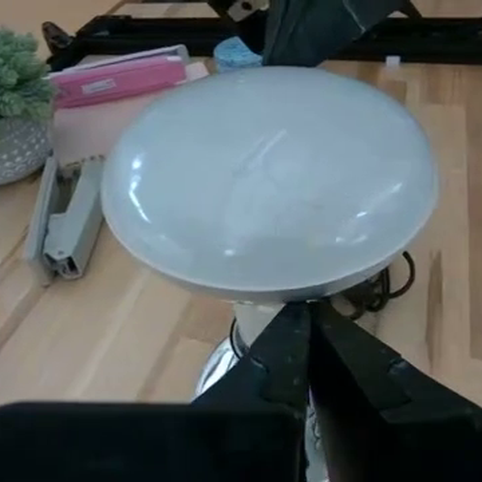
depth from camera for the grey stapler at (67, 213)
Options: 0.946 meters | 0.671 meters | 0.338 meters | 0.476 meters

0.338 meters

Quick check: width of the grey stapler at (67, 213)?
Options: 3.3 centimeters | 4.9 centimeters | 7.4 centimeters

4.9 centimeters

